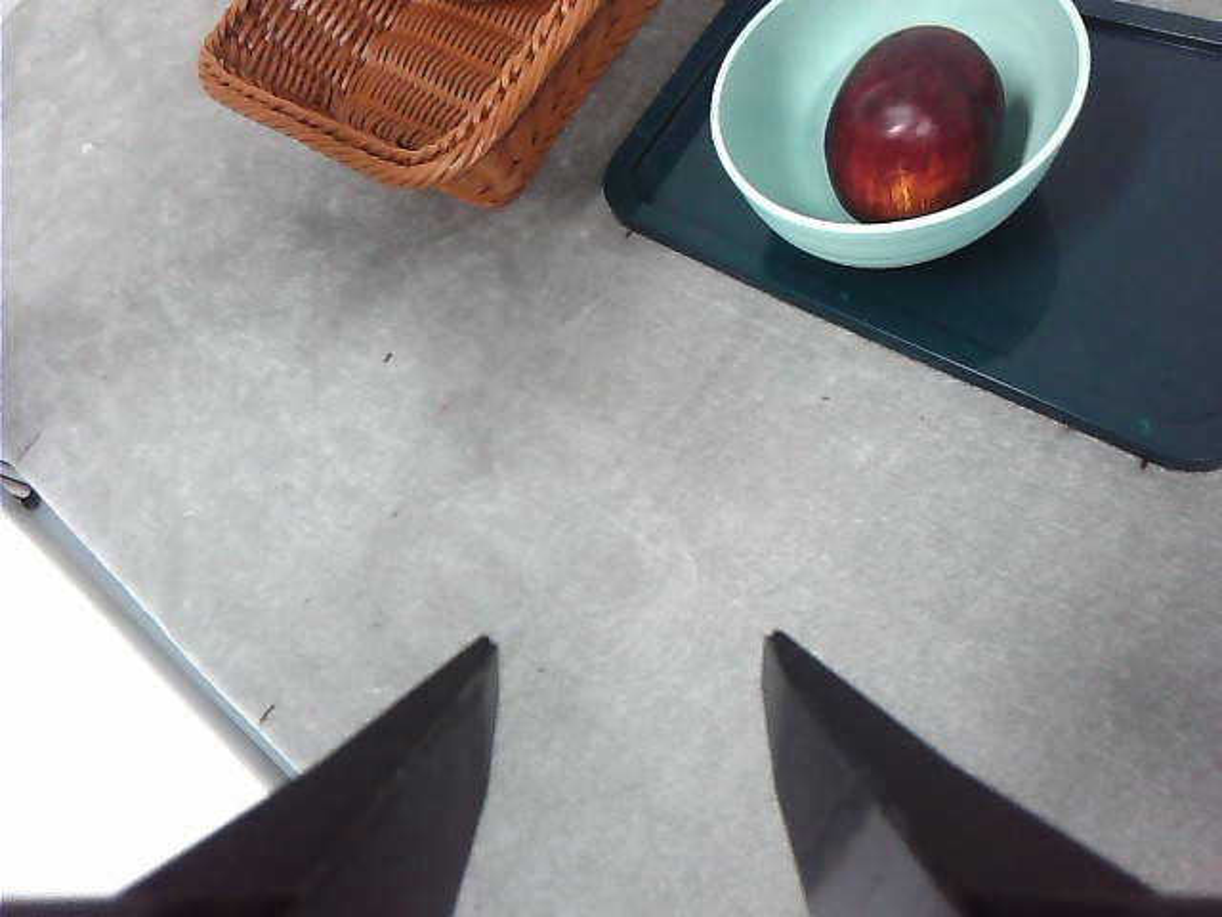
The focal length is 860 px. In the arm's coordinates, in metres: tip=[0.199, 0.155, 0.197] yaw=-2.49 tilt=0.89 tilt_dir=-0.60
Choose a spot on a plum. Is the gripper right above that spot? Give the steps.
Plum: at (913, 125)
Going straight down, the gripper lands at: (824, 784)
Gap right in the image ≈ 0.056 m
Gap up in the image ≈ 0.195 m
Image right, in the arm's axes = (cos(yaw), sin(yaw)) = (cos(-2.49), sin(-2.49)) = (-0.795, -0.606)
Image up, in the arm's axes = (-sin(yaw), cos(yaw)) = (0.606, -0.795)
Move = gap right · image right + gap up · image up = 0.056 · (-0.795, -0.606) + 0.195 · (0.606, -0.795) = (0.074, -0.189) m
Target = tip + move = (0.199, 0.155) + (0.074, -0.189) = (0.273, -0.034) m
Distance to move = √(0.074² + (-0.189)²) = 0.203 m
Lined up (within 0.02 m)? 0.203 ≥ 0.02, so no
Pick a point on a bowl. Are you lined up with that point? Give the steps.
Bowl: at (766, 161)
Going straight down, the gripper lands at: (824, 784)
Gap right in the image ≈ 0.004 m
Gap up in the image ≈ 0.217 m
Image right, in the arm's axes = (cos(yaw), sin(yaw)) = (cos(-2.49), sin(-2.49)) = (-0.795, -0.606)
Image up, in the arm's axes = (-sin(yaw), cos(yaw)) = (0.606, -0.795)
Move = gap right · image right + gap up · image up = 0.004 · (-0.795, -0.606) + 0.217 · (0.606, -0.795) = (0.128, -0.175) m
Target = tip + move = (0.199, 0.155) + (0.128, -0.175) = (0.327, -0.020) m
Distance to move = √(0.128² + (-0.175)²) = 0.217 m
Lined up (within 0.02 m)? 0.217 ≥ 0.02, so no
